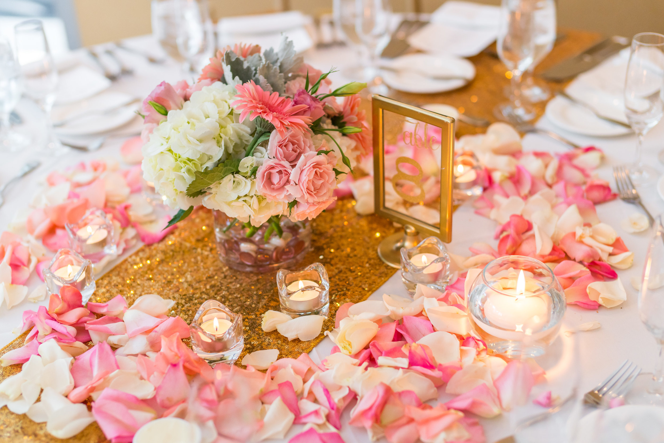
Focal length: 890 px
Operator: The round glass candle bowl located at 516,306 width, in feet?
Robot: Around 0.4 feet, I'd say.
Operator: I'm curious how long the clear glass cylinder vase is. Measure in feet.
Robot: 0.4 feet.
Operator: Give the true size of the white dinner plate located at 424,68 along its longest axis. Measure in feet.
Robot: Approximately 0.5 feet.
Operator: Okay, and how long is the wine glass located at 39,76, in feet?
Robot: It comes to about 0.7 feet.
